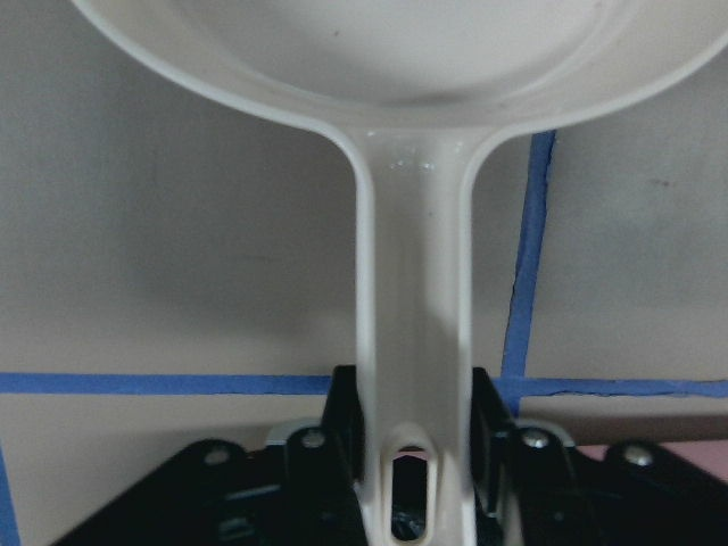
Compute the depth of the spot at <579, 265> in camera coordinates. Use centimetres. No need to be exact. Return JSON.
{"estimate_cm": 23}
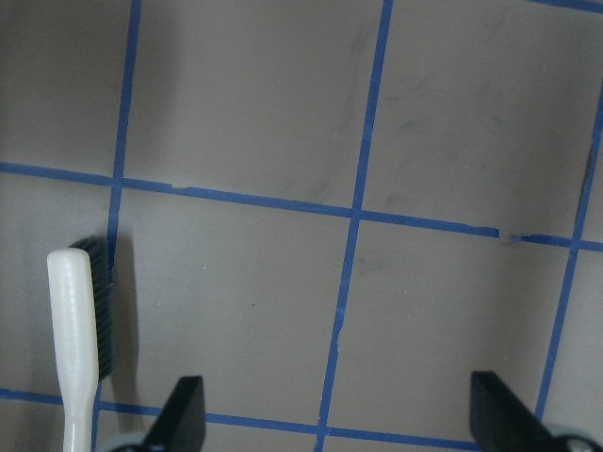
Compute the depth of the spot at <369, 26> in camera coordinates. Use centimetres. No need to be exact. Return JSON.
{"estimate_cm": 43}
